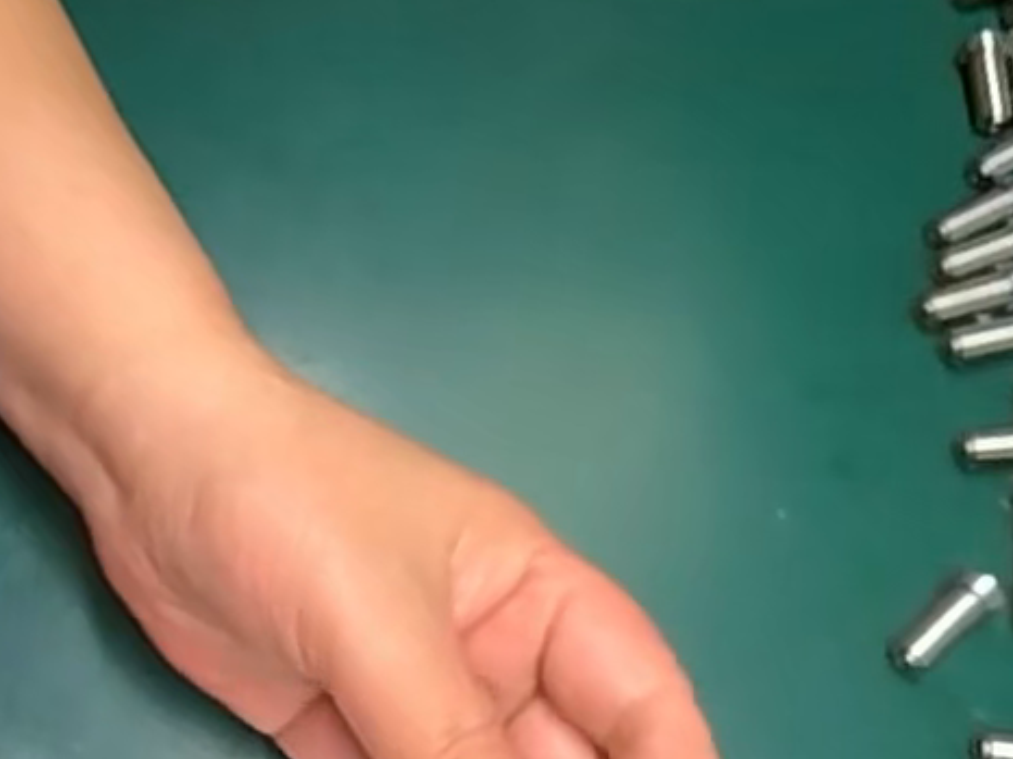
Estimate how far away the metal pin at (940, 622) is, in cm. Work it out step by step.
Endpoints: (895, 666), (995, 576)
True size ≈ 2.9 cm
Size in pixels = √((995 - 895)² + (666 - 576)²) = 135 px
Focal length ≈ 1400 px
Distance = focal length × true size / size in pixels = 1400 × 2.9 / 135 = 30.1 cm
